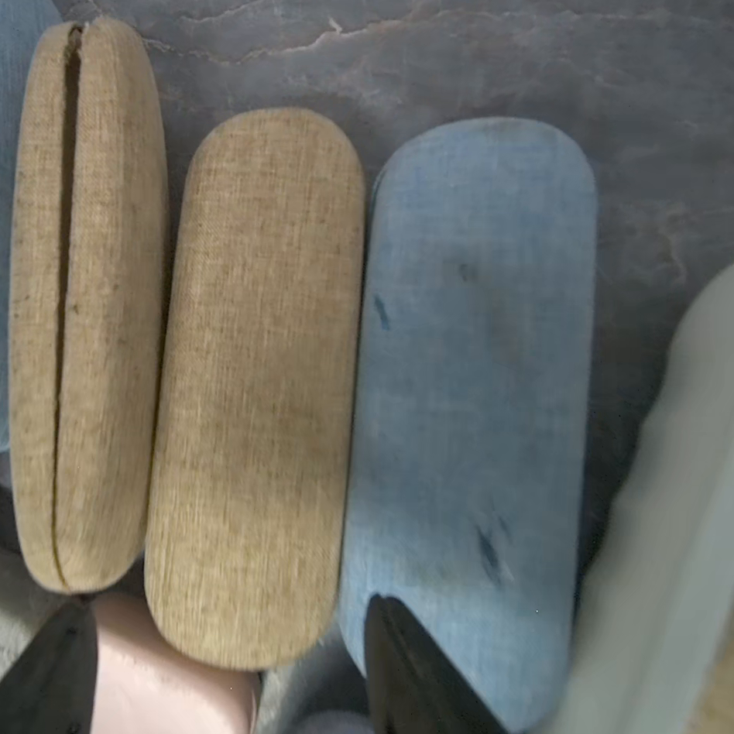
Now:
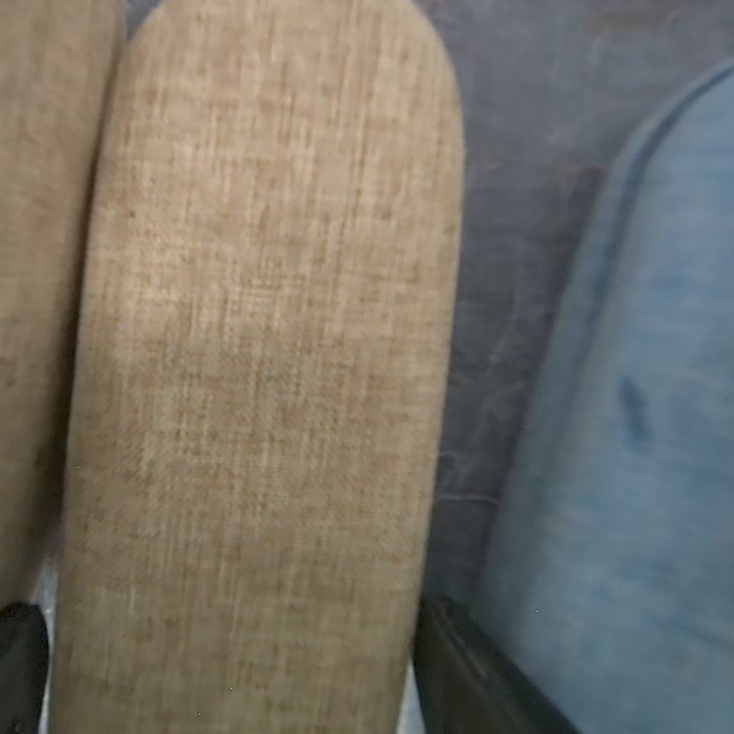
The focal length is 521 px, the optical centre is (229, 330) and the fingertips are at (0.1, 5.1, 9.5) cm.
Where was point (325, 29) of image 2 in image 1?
[291, 138]
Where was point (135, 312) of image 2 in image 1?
[201, 270]
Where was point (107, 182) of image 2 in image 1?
[187, 211]
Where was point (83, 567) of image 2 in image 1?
[174, 400]
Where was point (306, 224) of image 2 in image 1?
[283, 227]
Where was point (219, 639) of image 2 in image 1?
[243, 436]
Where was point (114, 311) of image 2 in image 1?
[190, 269]
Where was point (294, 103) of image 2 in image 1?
[276, 172]
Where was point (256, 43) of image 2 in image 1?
[258, 146]
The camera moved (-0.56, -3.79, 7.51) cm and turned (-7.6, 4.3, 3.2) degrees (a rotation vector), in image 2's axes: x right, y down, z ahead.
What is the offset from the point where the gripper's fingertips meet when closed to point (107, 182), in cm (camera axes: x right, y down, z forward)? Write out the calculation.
Same point in image 1: (187, 211)
Lens distortion: small, but non-square pixels can throw off triangulation
Depth: about 8.0 cm
Right of the camera: about -1.9 cm
Down from the camera: about -2.1 cm
From the fingertips = (right, down, depth) - fingertips = (-1.9, -2.1, 8.0) - (0.1, 5.1, 9.5) = (-2.0, -7.2, -1.5) cm
Would the fingertips close on that exact spot? no
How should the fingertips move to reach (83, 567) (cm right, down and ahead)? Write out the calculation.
Same point in image 1: (174, 400)
Lens distortion: small
With the camera's turn undone = (174, 400) rotated by (7.6, -4.3, -3.2) degrees = (137, 335)
Shift in y = 335 - 567 = -232 px
Pixels from centre = 335 - 330 = 5 px
Depth = (focal length * move down - pixels from centre * move ahead) / shift = (521 * (-3.79) - 5 * 7.51) / (-232) = (-1974.59 - 37.55) / (-232) = -2012.14 / (-232) = 8.7 cm
Right of the camera: about -2.4 cm
Down from the camera: about 3.7 cm
From the fingertips = (right, down, depth) - fingertips = (-2.4, 3.7, 8.7) - (0.1, 5.1, 9.5) = (-2.5, -1.4, -0.8) cm
Would the fingertips close on that exact spot? maybe
